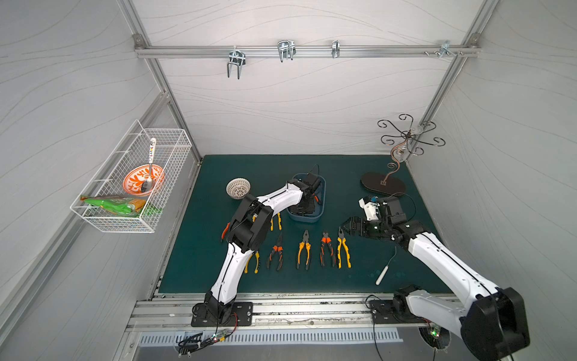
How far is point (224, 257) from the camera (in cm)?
62.3
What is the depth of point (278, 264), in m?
0.850
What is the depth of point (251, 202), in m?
0.593
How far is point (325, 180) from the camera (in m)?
1.059
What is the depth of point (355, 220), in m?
0.749
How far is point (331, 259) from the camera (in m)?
0.866
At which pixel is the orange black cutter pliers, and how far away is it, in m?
(326, 240), 0.912 m
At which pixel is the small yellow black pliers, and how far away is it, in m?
(341, 239), 0.914 m
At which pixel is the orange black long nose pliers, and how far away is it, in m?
(276, 248), 0.885 m
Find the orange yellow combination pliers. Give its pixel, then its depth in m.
(305, 242), 0.909 m
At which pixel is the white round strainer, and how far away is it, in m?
(238, 188), 1.082 m
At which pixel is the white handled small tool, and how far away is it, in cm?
(386, 268), 84.0 cm
